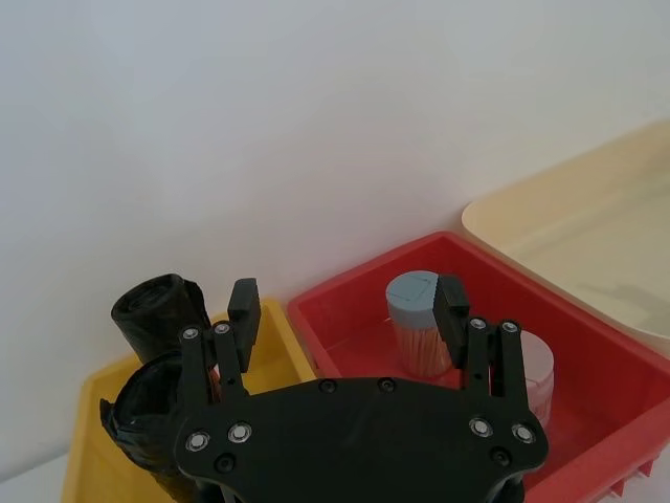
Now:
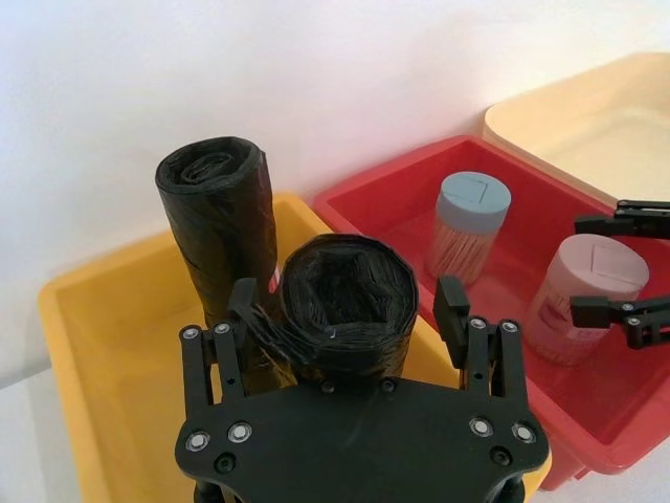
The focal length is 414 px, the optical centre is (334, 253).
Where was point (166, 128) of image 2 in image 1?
[155, 265]
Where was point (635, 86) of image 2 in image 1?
[667, 151]
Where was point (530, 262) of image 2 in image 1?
hidden
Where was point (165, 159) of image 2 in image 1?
[125, 295]
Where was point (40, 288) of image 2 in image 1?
[82, 381]
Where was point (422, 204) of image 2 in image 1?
hidden
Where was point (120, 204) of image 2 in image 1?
hidden
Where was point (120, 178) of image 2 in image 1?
hidden
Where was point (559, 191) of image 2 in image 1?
[511, 282]
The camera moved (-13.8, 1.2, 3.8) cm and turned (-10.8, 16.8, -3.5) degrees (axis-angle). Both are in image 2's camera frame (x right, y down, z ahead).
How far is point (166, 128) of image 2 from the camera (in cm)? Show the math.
In image 1: (155, 265)
Lens distortion: small
Corrected for the turn = (155, 265) rotated by (10.8, -16.8, 3.5) degrees = (-19, 162)
Parallax in x = -19 - 166 = -185 px
Pixels from centre = -19 - 334 = -353 px
Depth = (focal length * move right - pixels from centre * move ahead) / parallax = (414 * (-13.8) - (-353) * 3.8) / (-185) = (-5713.2 - (-1341.4)) / (-185) = -4371.8 / (-185) = 23.6 cm
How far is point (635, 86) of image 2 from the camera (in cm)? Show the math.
In image 1: (667, 151)
Lens distortion: small
Corrected for the turn = (667, 151) rotated by (10.8, -16.8, 3.5) degrees = (520, 103)
Parallax in x = 520 - 635 = -115 px
Pixels from centre = 520 - 334 = 186 px
Depth = (focal length * move right - pixels from centre * move ahead) / parallax = (414 * (-13.8) - 186 * 3.8) / (-115) = (-5713.2 - 706.8) / (-115) = -6420 / (-115) = 55.8 cm
